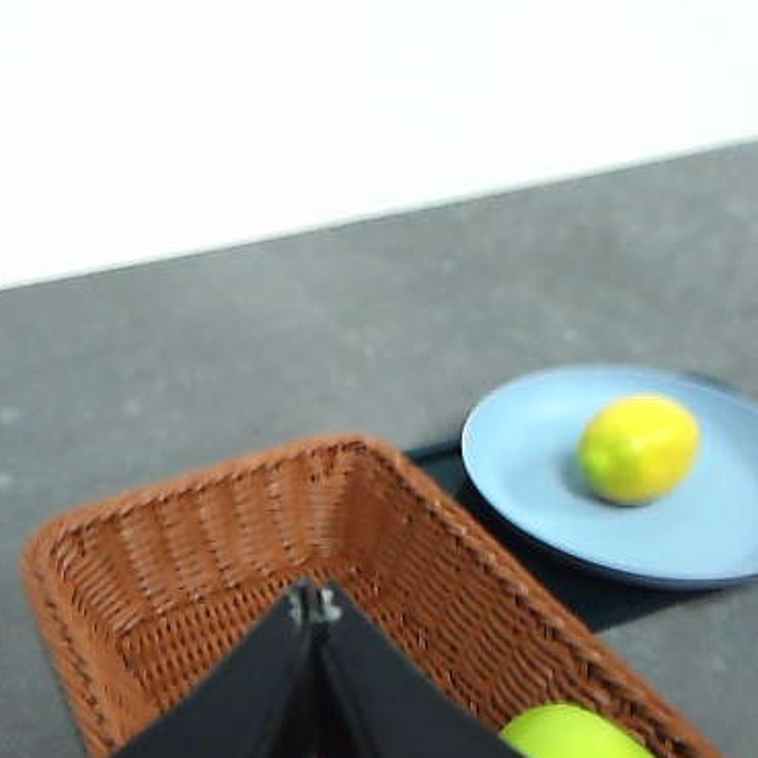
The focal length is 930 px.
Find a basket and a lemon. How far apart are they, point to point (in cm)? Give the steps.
Basket: pixel (196, 557), depth ≈ 46.7 cm
Lemon: pixel (639, 446), depth ≈ 50.6 cm
Offset across the image ≈ 24.2 cm
Depth offset = 50.6 - 46.7 = 3.9 cm
Distance = sqrt(offset across the image^2 + depth offset^2) = sqrt(24.2^2 + 3.9^2) = 24.5 cm
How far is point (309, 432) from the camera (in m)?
0.598
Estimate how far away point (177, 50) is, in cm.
72.4
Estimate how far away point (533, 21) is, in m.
0.851
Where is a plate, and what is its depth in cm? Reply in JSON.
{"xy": [740, 516], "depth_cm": 52.3}
